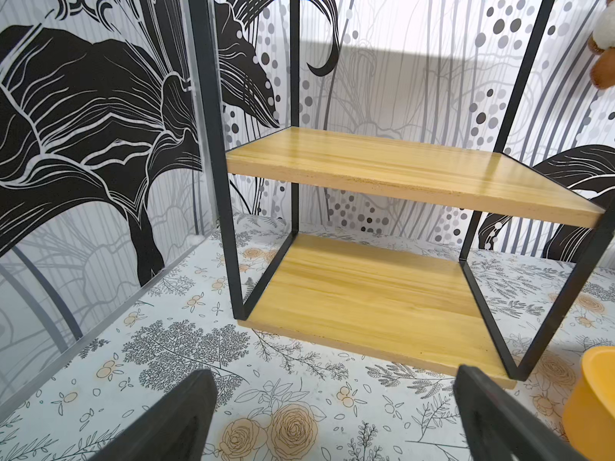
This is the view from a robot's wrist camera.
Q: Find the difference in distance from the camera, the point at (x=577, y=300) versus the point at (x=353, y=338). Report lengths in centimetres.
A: 8.1
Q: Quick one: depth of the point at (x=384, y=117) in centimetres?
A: 42.6
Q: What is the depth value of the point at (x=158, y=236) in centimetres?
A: 41.4
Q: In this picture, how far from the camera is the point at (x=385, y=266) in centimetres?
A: 38.8
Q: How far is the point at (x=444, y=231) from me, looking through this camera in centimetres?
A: 47.8
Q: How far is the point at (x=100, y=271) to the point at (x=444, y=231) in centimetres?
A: 53.5
